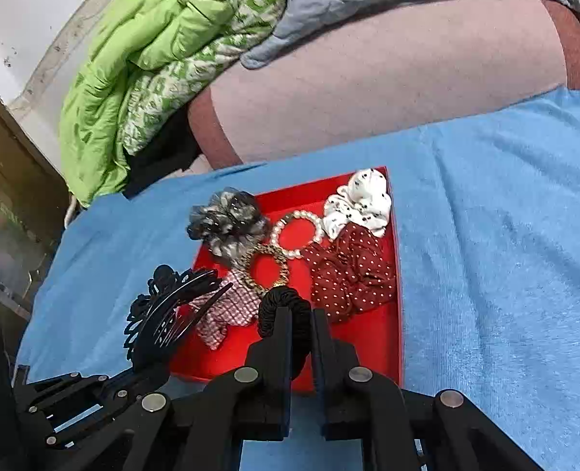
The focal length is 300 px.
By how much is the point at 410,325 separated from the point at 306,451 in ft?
0.451

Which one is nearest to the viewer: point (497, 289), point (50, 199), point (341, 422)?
point (341, 422)

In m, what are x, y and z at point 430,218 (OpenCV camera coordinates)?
(0.148, -0.018, 0.287)

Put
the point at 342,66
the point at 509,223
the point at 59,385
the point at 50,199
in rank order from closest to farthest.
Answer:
the point at 59,385
the point at 509,223
the point at 342,66
the point at 50,199

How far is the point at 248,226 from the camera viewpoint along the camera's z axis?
0.343m

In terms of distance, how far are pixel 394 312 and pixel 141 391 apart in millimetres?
210

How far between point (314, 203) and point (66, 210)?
46.04 inches

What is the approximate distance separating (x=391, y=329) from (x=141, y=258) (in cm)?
42.2

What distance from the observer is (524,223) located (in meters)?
0.225

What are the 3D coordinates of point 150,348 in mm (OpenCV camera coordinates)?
(-105, 84, 193)

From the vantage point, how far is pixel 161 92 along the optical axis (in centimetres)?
48.5

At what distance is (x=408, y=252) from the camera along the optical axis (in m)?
0.274

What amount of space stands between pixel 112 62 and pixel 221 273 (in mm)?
507

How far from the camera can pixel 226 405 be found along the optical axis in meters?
0.065

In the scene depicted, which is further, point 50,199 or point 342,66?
point 50,199

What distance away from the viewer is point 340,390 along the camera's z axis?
7.4 centimetres

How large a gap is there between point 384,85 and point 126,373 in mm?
471

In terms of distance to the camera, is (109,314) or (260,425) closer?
(260,425)

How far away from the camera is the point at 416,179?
0.331 m

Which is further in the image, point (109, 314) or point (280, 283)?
point (109, 314)

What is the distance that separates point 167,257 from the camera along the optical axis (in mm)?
441

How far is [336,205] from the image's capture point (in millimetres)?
312

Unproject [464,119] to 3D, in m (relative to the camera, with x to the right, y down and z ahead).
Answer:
(0.266, -0.179, 0.374)
